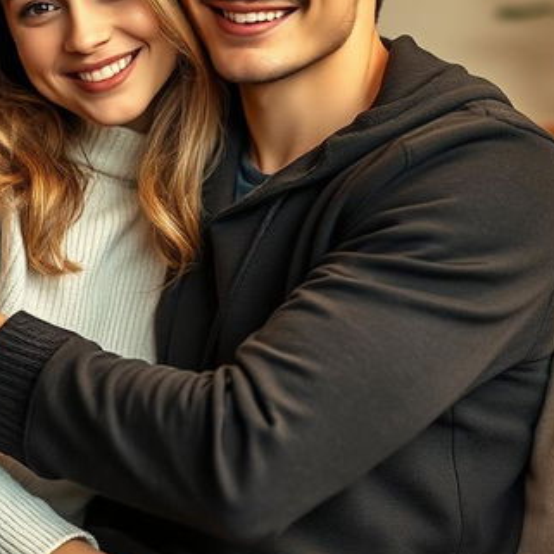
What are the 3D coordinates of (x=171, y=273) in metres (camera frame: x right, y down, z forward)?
(-0.11, 0.00, 1.54)

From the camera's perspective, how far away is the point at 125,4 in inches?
60.0

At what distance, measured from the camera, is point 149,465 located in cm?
120

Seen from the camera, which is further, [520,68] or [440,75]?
[520,68]

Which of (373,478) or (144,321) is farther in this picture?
(144,321)

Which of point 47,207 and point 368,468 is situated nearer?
point 368,468

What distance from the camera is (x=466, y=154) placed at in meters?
1.28

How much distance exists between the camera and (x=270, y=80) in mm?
1458

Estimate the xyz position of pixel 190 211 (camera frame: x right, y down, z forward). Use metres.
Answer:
(-0.09, -0.07, 1.51)

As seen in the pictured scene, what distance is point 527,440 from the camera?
1.36 m

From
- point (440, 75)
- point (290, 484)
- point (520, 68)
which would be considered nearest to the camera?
point (290, 484)

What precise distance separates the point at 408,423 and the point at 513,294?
5.6 inches

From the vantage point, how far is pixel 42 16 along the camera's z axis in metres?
1.54

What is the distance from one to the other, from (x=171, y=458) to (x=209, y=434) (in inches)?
1.6

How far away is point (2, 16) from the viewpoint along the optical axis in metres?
1.63

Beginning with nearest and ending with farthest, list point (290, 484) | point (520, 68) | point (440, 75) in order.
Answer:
point (290, 484), point (440, 75), point (520, 68)

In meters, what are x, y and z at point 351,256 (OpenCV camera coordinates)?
(0.06, -0.02, 1.24)

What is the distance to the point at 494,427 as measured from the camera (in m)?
1.32

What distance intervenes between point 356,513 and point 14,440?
0.98ft

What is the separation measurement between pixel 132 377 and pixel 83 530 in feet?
0.85

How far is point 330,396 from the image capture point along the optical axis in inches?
46.0

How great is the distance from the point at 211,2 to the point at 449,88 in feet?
0.84

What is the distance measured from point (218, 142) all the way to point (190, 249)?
138mm
